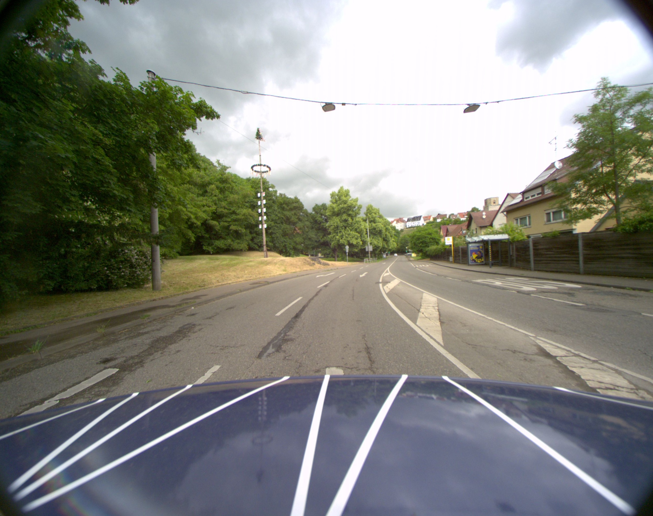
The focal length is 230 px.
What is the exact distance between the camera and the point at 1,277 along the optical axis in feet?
18.2

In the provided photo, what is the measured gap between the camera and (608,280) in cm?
987

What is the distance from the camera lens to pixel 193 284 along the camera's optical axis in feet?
41.9

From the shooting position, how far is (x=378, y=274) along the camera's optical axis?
1971 cm

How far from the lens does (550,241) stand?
13.1 metres

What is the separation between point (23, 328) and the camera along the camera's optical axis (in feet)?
18.7

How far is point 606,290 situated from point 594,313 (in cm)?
389

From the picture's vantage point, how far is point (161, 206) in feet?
25.3

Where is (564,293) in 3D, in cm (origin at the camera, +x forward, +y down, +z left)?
(852, 123, -880)

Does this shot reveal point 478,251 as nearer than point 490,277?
No

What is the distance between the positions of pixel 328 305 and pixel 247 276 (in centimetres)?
1095

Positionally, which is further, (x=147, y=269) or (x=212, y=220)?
(x=212, y=220)

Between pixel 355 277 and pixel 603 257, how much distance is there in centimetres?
1288

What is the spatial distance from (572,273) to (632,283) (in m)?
2.93

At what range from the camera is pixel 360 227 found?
43.4 metres

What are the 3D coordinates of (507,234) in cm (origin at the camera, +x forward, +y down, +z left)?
(1939, -220, -1518)

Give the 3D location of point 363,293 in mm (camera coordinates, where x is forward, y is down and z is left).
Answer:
(10384, 1496, -1615)

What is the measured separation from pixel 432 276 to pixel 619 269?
342 inches

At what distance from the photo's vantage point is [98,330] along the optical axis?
18.2ft

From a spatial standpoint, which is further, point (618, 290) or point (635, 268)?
point (635, 268)

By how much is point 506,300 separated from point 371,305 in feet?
15.7

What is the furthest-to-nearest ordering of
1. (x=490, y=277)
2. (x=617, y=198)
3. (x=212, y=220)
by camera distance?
(x=212, y=220) → (x=490, y=277) → (x=617, y=198)

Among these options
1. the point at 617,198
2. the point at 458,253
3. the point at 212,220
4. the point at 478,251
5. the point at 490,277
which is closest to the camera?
the point at 617,198
